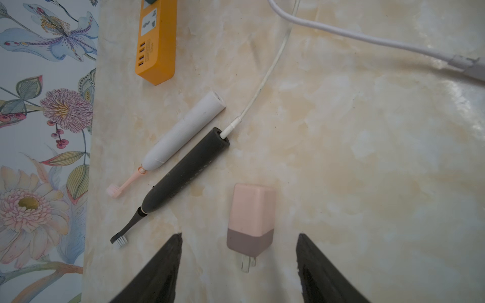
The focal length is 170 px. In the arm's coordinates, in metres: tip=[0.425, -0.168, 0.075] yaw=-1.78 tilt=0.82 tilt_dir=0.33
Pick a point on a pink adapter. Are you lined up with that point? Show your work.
Pink adapter: pixel (250, 217)
Spot straight below the gripper: (259, 232)
Error right in the image ≈ -0.005 m
Error up in the image ≈ 0.009 m
Image right, in the arm's axes = (cos(yaw), sin(yaw)) = (cos(-1.78), sin(-1.78)) = (-0.208, -0.978)
Image up, in the arm's axes = (-sin(yaw), cos(yaw)) = (0.978, -0.208)
Move = error right · image right + error up · image up = -0.005 · (-0.208, -0.978) + 0.009 · (0.978, -0.208) = (0.010, 0.003) m
New position = tip + move = (0.425, -0.168) + (0.010, 0.003) = (0.435, -0.165) m
Distance to move = √(0.010² + 0.003²) = 0.010 m
Lined up (within 0.02 m)? 0.010 < 0.02, so yes
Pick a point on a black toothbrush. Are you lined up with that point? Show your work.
Black toothbrush: pixel (187, 167)
Spot straight below the gripper: (259, 232)
Error right in the image ≈ -0.087 m
Error up in the image ≈ 0.048 m
Image right, in the arm's axes = (cos(yaw), sin(yaw)) = (cos(-1.78), sin(-1.78)) = (-0.208, -0.978)
Image up, in the arm's axes = (-sin(yaw), cos(yaw)) = (0.978, -0.208)
Move = error right · image right + error up · image up = -0.087 · (-0.208, -0.978) + 0.048 · (0.978, -0.208) = (0.065, 0.075) m
New position = tip + move = (0.425, -0.168) + (0.065, 0.075) = (0.490, -0.093) m
Distance to move = √(0.065² + 0.075²) = 0.099 m
Lined up (within 0.02 m)? 0.099 ≥ 0.02, so no
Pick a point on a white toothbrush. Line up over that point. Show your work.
White toothbrush: pixel (183, 133)
Spot straight below the gripper: (259, 232)
Error right in the image ≈ -0.099 m
Error up in the image ≈ 0.086 m
Image right, in the arm's axes = (cos(yaw), sin(yaw)) = (cos(-1.78), sin(-1.78)) = (-0.208, -0.978)
Image up, in the arm's axes = (-sin(yaw), cos(yaw)) = (0.978, -0.208)
Move = error right · image right + error up · image up = -0.099 · (-0.208, -0.978) + 0.086 · (0.978, -0.208) = (0.105, 0.079) m
New position = tip + move = (0.425, -0.168) + (0.105, 0.079) = (0.530, -0.089) m
Distance to move = √(0.105² + 0.079²) = 0.131 m
Already lined up (within 0.02 m)? 0.131 ≥ 0.02, so no
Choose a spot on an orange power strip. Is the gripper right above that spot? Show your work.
Orange power strip: pixel (156, 39)
Spot straight below the gripper: (259, 232)
Error right in the image ≈ -0.150 m
Error up in the image ≈ 0.219 m
Image right, in the arm's axes = (cos(yaw), sin(yaw)) = (cos(-1.78), sin(-1.78)) = (-0.208, -0.978)
Image up, in the arm's axes = (-sin(yaw), cos(yaw)) = (0.978, -0.208)
Move = error right · image right + error up · image up = -0.150 · (-0.208, -0.978) + 0.219 · (0.978, -0.208) = (0.245, 0.101) m
New position = tip + move = (0.425, -0.168) + (0.245, 0.101) = (0.670, -0.067) m
Distance to move = √(0.245² + 0.101²) = 0.265 m
Lined up (within 0.02 m)? 0.265 ≥ 0.02, so no
